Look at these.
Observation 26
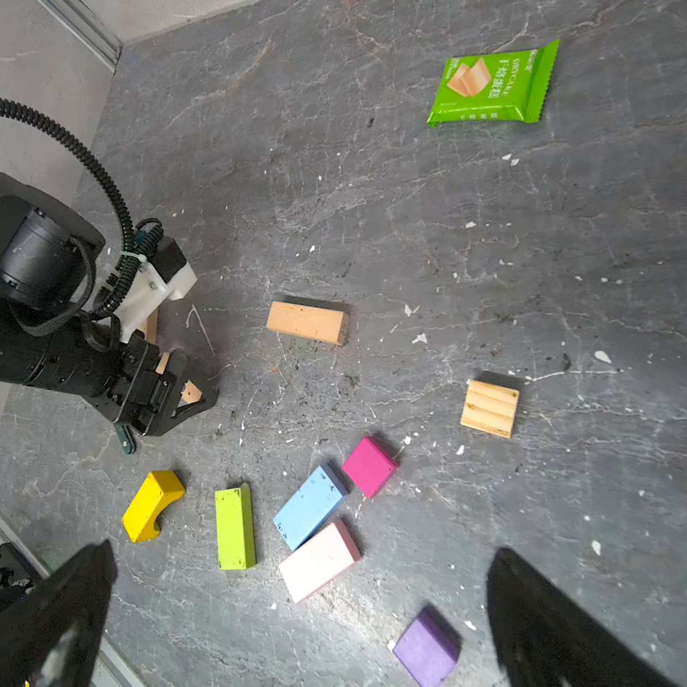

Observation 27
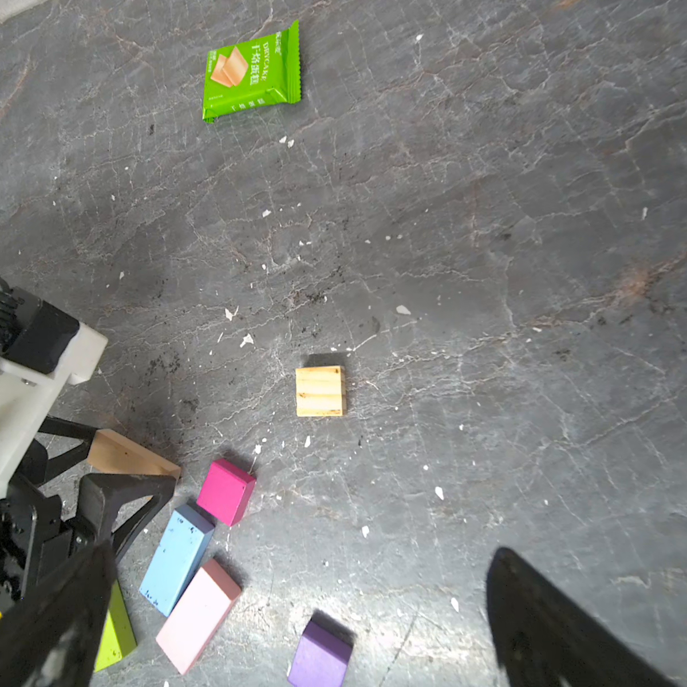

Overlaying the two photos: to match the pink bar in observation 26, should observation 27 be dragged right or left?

right

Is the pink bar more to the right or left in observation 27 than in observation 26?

left

